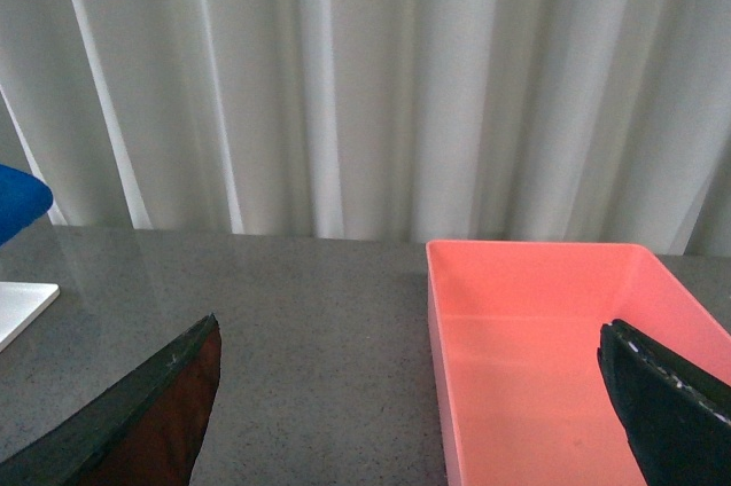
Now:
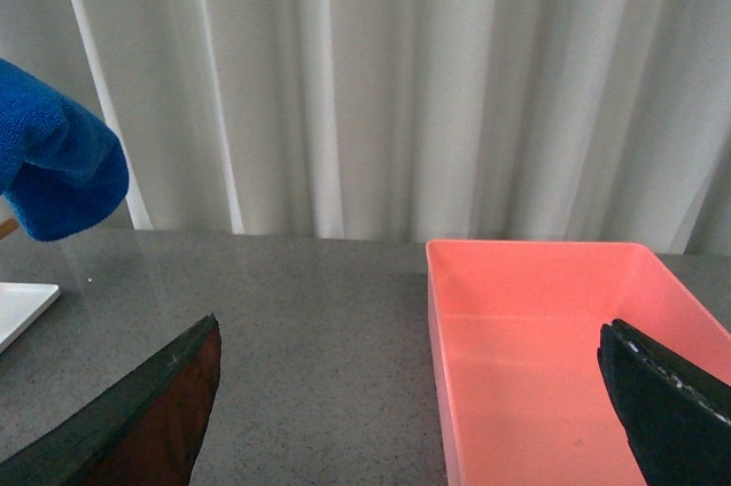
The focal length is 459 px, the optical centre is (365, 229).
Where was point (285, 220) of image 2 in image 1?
[285, 220]
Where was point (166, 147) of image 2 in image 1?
[167, 146]
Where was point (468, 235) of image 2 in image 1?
[468, 235]
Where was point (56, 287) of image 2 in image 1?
[56, 286]
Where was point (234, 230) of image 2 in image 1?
[234, 230]
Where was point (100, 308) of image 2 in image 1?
[100, 308]
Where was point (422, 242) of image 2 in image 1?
[422, 242]
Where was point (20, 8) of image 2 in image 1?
[20, 7]
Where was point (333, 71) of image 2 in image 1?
[333, 71]
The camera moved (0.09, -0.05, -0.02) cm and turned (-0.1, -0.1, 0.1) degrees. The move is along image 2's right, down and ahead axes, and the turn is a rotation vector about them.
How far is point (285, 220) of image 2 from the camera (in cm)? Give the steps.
Same point in image 1: (285, 220)
Lens distortion: small
Corrected for the turn = (285, 220) rotated by (0.1, 0.1, -0.1) degrees = (286, 219)
Disparity in x = 286 − 285 = 1 px, too small to triangulate
Estimated depth ≈ 75.7 cm
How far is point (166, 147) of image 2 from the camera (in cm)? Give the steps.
Same point in image 1: (167, 146)
Lens distortion: small
Corrected for the turn = (167, 146) rotated by (0.1, 0.1, -0.1) degrees = (168, 146)
Disparity in x = 168 − 166 = 2 px, too small to triangulate
Estimated depth ≈ 69.5 cm
